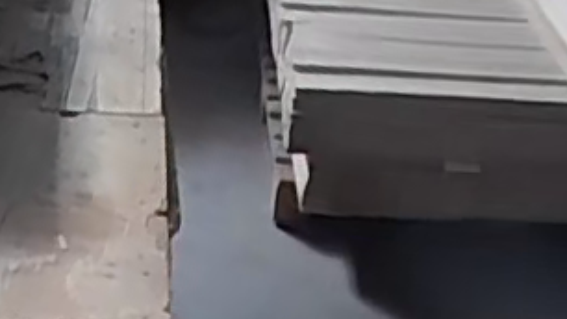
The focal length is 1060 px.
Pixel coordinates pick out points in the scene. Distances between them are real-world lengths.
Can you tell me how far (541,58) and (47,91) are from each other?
1.235m

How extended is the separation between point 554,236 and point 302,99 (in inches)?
25.95

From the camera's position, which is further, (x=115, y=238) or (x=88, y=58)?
(x=88, y=58)

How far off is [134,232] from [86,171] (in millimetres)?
132

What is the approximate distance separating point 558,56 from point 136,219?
137.4 cm

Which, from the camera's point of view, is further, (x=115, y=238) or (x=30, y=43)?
(x=30, y=43)

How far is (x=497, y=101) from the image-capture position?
2.147 metres

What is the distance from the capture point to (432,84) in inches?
83.86

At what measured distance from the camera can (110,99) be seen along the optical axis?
145.8 cm

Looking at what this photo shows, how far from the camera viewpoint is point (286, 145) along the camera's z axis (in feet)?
6.830

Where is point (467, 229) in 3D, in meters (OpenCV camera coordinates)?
(0.380, 0.142, 2.240)

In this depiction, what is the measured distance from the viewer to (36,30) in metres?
1.595

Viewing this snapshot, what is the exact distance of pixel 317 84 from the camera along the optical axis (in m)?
2.061

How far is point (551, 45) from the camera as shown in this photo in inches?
94.03

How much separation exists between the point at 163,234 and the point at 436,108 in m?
0.944

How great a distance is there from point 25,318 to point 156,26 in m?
0.666

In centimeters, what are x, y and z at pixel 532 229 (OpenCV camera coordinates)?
(52.0, 14.3, 227.5)

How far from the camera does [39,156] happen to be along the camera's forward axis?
1.374 metres

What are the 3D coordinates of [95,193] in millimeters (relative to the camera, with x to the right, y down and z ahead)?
(-231, 42, 1294)

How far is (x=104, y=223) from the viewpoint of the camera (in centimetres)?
124.9
